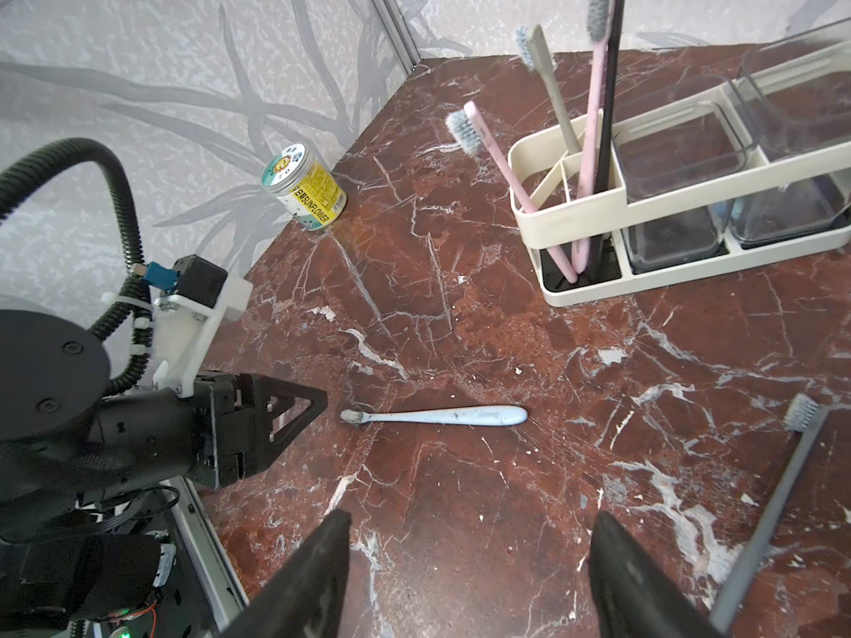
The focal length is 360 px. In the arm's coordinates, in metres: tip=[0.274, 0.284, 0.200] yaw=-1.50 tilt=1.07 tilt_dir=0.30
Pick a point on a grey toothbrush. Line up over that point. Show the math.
Grey toothbrush: at (537, 57)
Where the gripper would land: (578, 550)
Error right in the picture ≈ 0.040 m, after correcting for the viewing angle (in raw pixels, the point is left of the landing spot)
Error up in the picture ≈ 0.218 m
Picture right, in the arm's axes = (cos(yaw), sin(yaw)) = (cos(-1.50), sin(-1.50)) = (0.071, -0.997)
Picture up, in the arm's axes = (-sin(yaw), cos(yaw)) = (0.997, 0.071)
Move = error right × picture right + error up × picture up = 0.040 × (0.071, -0.997) + 0.218 × (0.997, 0.071) = (0.220, -0.024) m
Goal = tip + move = (0.274, 0.284) + (0.220, -0.024) = (0.494, 0.260) m
Distance to move = √(0.220² + (-0.024)²) = 0.221 m
Lined up to begin with (within 0.02 m)? 0.221 ≥ 0.02, so no
